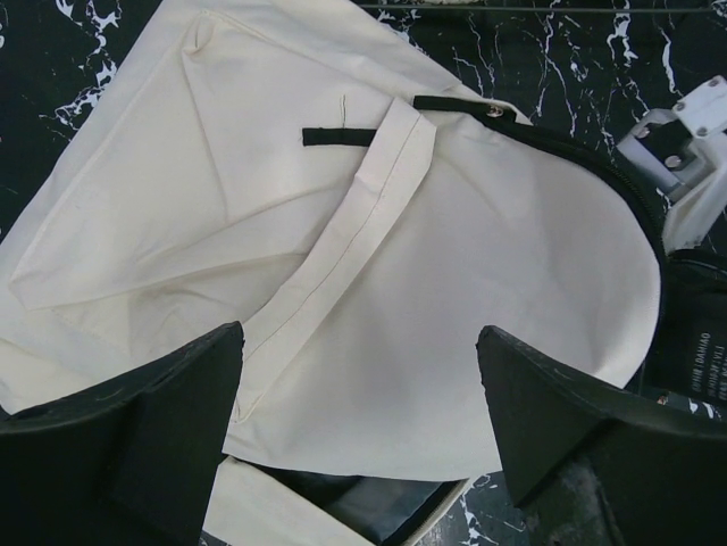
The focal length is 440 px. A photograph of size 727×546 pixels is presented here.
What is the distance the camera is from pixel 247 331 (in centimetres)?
26.8

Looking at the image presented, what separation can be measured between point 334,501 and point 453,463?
102mm

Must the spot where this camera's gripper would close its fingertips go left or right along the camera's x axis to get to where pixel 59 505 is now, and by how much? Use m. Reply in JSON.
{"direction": "left", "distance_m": 0.042}

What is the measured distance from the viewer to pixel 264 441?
0.950ft

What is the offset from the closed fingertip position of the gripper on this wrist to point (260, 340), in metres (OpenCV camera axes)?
(-0.062, 0.020, 0.123)

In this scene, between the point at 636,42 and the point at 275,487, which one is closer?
the point at 275,487

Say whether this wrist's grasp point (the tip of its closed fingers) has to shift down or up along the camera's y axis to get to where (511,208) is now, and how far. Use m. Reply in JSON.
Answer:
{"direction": "up", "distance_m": 0.062}

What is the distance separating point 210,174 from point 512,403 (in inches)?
9.45

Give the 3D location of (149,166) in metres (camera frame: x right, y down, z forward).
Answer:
(-0.139, -0.071, 0.284)

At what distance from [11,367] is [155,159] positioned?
18.2 centimetres

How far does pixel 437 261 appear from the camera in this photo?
28.5 cm

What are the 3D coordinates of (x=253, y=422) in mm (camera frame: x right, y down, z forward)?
(-73, 95, 289)

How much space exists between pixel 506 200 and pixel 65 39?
0.385m

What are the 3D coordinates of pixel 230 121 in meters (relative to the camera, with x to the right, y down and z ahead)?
(-0.088, -0.101, 0.287)

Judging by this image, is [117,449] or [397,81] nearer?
[117,449]

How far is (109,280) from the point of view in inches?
10.88

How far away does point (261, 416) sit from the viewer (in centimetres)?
29.0

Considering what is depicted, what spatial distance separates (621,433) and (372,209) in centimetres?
22.5

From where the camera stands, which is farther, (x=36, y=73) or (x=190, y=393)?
(x=36, y=73)

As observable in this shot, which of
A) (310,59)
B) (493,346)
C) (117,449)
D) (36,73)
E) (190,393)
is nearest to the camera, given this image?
(117,449)

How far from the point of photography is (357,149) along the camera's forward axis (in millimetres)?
288

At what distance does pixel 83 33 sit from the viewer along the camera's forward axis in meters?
0.371

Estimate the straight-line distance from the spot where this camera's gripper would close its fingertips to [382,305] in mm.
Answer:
140

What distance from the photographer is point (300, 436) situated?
287 mm

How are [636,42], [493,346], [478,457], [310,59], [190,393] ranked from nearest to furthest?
[190,393]
[493,346]
[478,457]
[310,59]
[636,42]

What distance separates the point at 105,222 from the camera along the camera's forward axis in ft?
0.915

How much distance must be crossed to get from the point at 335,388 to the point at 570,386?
0.699 ft
